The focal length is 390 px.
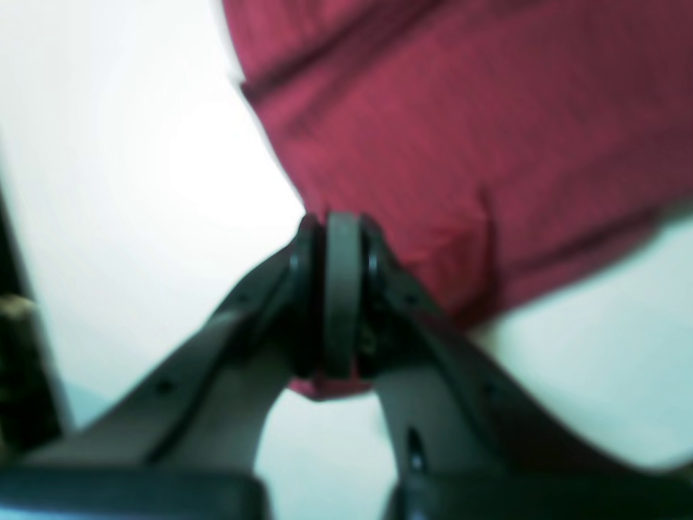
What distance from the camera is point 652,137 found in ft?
0.65

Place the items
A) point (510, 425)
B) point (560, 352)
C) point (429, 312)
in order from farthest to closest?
point (560, 352)
point (429, 312)
point (510, 425)

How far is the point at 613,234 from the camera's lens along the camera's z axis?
200 mm

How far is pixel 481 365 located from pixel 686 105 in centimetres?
21.2

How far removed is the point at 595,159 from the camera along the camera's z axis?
20.6cm

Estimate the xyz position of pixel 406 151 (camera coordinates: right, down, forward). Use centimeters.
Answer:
(3.6, -6.6, 24.2)

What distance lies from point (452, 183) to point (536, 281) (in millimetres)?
71

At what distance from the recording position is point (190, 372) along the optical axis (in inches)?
2.48

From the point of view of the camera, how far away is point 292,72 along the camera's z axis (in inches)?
10.74

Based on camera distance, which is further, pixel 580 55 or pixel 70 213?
pixel 70 213

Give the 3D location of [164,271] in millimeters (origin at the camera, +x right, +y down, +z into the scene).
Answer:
(-144, 9, 303)

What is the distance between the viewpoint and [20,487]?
0.04 metres

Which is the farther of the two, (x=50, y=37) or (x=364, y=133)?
(x=50, y=37)

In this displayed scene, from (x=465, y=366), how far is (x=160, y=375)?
0.05 meters

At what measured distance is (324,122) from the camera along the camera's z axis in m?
0.26

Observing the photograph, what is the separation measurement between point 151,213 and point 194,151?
0.06 m

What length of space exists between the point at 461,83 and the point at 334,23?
98mm

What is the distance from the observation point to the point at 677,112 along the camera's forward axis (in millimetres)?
197

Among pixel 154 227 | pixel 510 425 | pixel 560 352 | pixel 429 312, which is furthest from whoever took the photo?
pixel 154 227

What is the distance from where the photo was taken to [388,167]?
9.66 inches

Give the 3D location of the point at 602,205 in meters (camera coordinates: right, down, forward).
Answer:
(0.128, -0.027, 0.202)

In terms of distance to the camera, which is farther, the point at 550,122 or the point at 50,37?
the point at 50,37

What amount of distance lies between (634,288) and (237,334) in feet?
0.66
